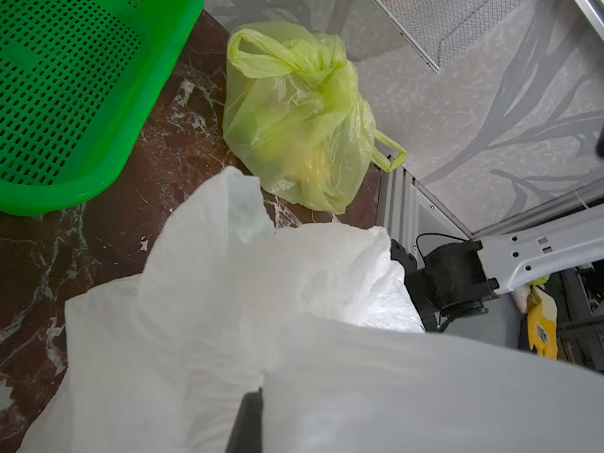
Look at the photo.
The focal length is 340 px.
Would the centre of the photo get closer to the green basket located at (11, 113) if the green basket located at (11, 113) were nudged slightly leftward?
no
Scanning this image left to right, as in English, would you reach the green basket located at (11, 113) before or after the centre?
before
